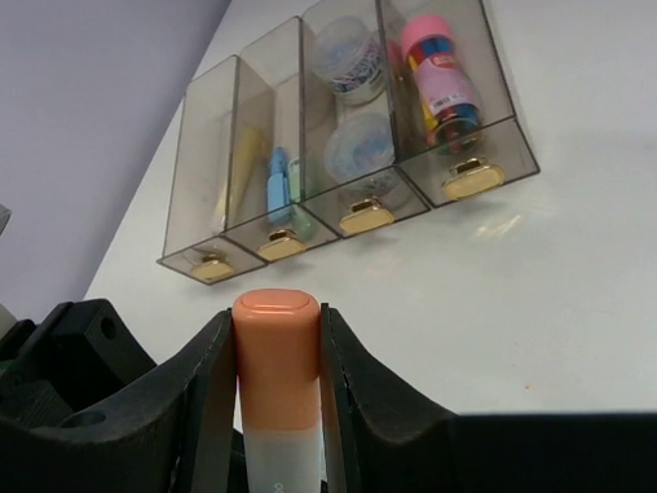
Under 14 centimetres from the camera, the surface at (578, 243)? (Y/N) N
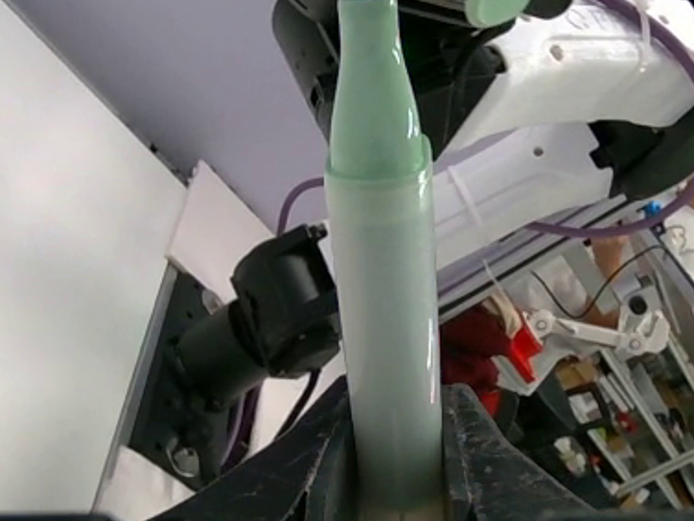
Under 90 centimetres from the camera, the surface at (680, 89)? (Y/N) Y
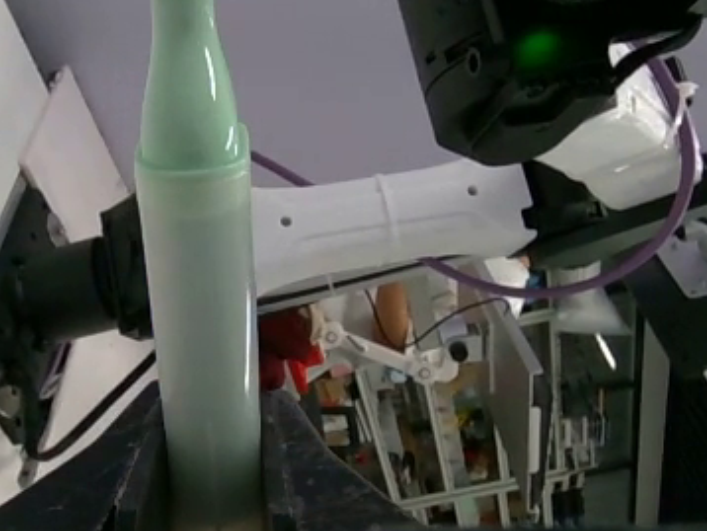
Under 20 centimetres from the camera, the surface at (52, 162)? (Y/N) N
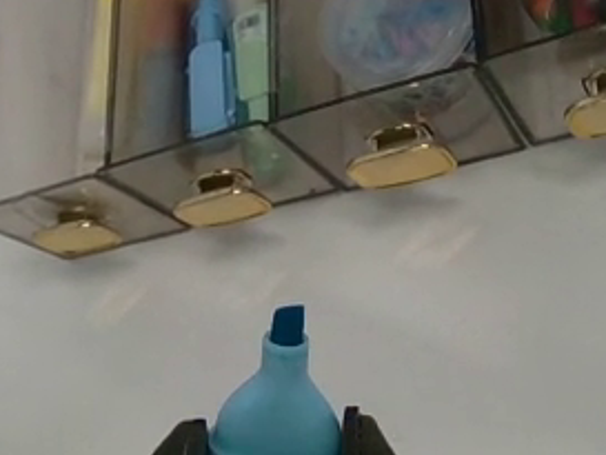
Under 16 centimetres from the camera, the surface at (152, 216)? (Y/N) N
